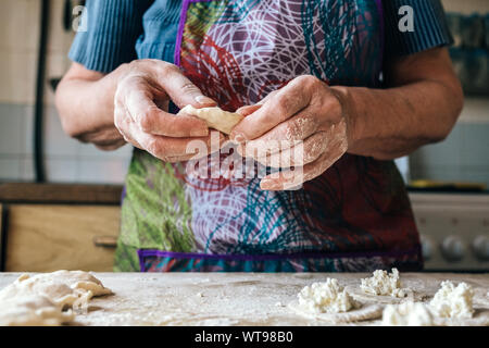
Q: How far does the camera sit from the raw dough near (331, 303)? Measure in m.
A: 0.629 metres.
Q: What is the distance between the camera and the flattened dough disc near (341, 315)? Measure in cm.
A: 61.5 centimetres.
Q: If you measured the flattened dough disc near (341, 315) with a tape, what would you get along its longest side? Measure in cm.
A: 8.0 centimetres.
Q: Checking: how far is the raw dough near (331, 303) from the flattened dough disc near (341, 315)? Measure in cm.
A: 1.7 centimetres.
